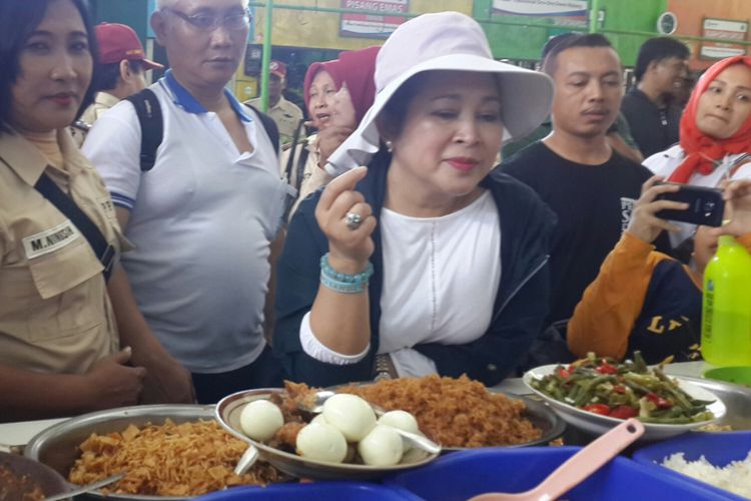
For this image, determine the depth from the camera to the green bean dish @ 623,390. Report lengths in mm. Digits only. 1627
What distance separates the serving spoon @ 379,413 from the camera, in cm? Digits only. 145.4
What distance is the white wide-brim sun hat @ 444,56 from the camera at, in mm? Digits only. 1834
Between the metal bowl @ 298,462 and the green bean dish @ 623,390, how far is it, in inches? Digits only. 20.1
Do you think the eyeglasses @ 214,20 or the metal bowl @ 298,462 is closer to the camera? metal bowl
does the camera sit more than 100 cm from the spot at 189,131 Yes
